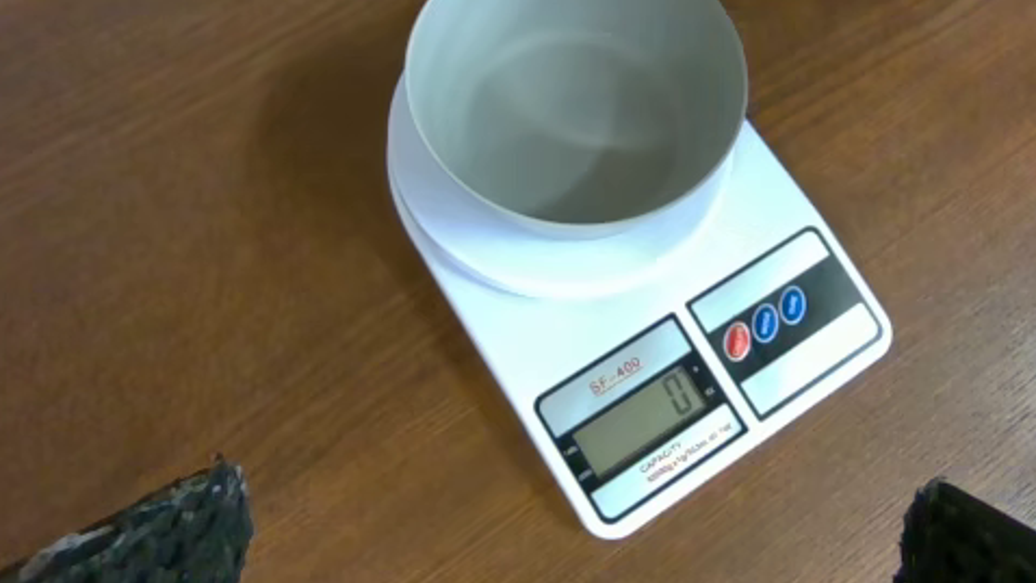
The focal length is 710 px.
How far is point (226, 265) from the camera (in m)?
0.305
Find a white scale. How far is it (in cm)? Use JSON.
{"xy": [670, 332], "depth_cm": 28.5}
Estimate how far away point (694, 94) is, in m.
0.280
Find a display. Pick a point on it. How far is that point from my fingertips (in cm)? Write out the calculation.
Where the fingertips would meet: at (581, 517), depth ≈ 9.5 cm
Display: at (657, 408), depth ≈ 27.8 cm
Ahead = object depth − fingertip depth = 27.8 − 9.5 = 18.3 cm
Right of the fingertips ≈ 2.8 cm
Down from the fingertips ≈ 2.2 cm
Total distance = √(ahead² + right² + down²) = √(18.3² + 2.8² + 2.2²) = 18.6 cm
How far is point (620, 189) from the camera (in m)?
0.279
